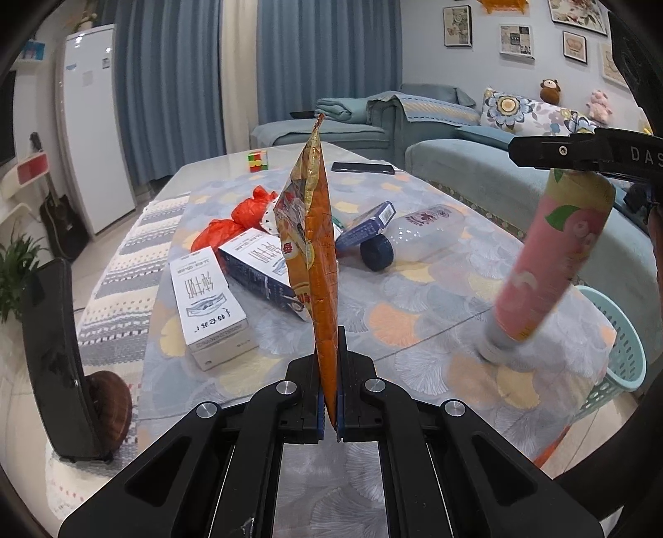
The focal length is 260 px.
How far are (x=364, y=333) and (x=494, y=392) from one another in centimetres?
12.4

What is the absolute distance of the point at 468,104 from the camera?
1.49m

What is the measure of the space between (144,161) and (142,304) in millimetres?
2209

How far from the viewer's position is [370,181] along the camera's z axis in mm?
555

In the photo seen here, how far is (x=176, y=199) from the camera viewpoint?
21.86 inches

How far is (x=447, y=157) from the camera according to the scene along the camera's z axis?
101.5cm

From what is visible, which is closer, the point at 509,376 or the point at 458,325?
the point at 509,376

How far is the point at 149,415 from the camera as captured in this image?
14.0 centimetres

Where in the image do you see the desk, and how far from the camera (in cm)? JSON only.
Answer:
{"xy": [414, 331], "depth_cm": 21.4}

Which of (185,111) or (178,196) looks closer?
(178,196)

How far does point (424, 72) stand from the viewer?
5.795 feet

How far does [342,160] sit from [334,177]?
0.774 ft

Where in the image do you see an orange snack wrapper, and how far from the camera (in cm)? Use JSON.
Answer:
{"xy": [314, 257], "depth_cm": 7.4}

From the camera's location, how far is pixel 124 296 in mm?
252

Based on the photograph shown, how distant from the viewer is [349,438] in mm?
67

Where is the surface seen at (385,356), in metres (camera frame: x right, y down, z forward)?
(0.043, 0.067, 0.195)

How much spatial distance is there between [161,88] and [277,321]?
2326 millimetres

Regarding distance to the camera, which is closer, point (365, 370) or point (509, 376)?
point (365, 370)

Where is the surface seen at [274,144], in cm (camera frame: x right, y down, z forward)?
(-29.1, -64.9, 114.2)
